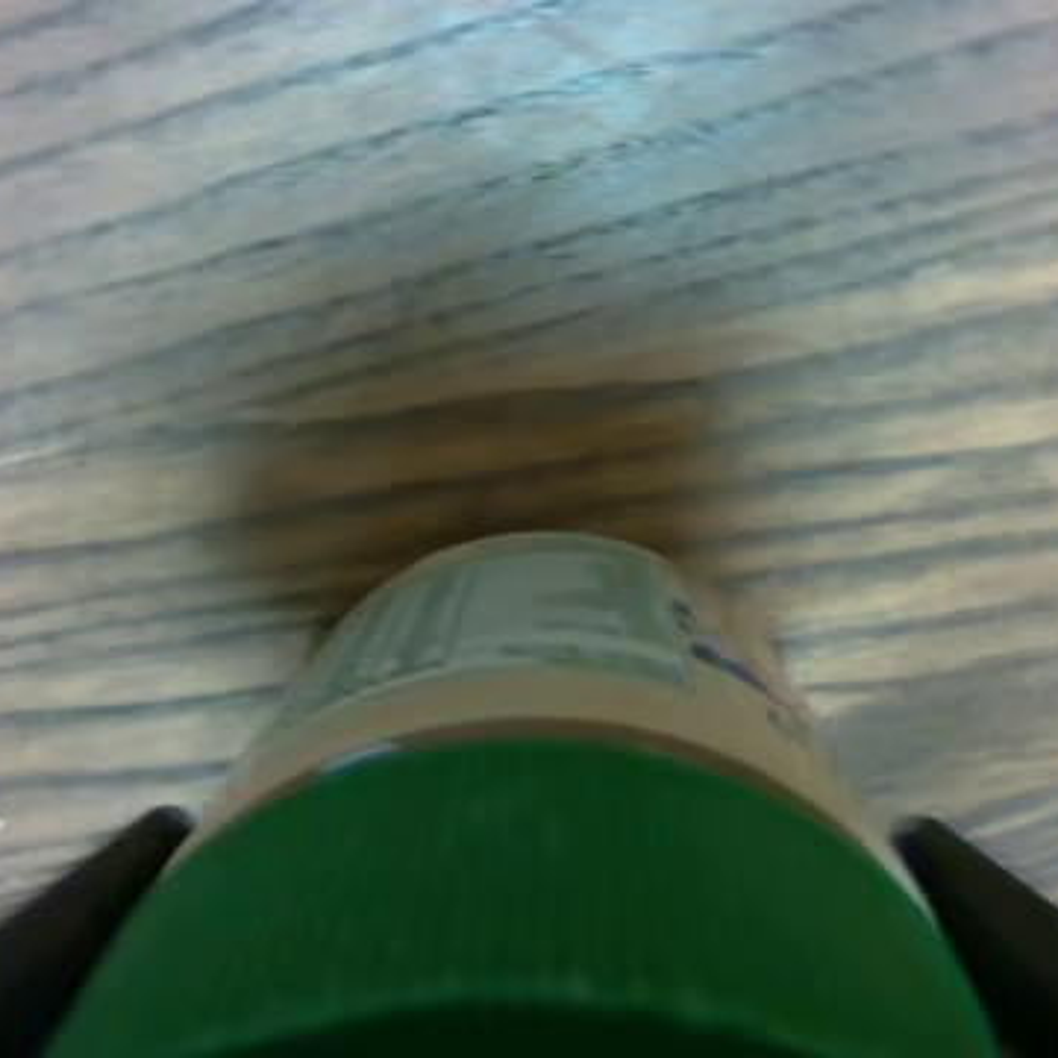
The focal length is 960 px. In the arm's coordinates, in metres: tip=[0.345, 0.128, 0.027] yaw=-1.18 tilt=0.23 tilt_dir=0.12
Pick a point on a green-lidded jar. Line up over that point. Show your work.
Green-lidded jar: at (536, 853)
Spot straight below the gripper: (554, 730)
Gap right in the image ≈ -0.004 m
Gap up in the image ≈ 0.020 m (measured parallel to the ground, though from here the point appears below the landing spot)
Image right, in the arm's axes = (cos(yaw), sin(yaw)) = (cos(-1.18), sin(-1.18)) = (0.381, -0.925)
Image up, in the arm's axes = (-sin(yaw), cos(yaw)) = (0.925, 0.381)
Move = gap right × image right + gap up × image up = -0.004 × (0.381, -0.925) + 0.020 × (0.925, 0.381) = (0.017, 0.011) m
Goal = tip + move = (0.345, 0.128) + (0.017, 0.011) = (0.362, 0.139) m
Length of the move = √(0.017² + 0.011²) = 0.02025 m
Lined up before moving (within 0.02 m)? 0.02025 ≥ 0.02, so no
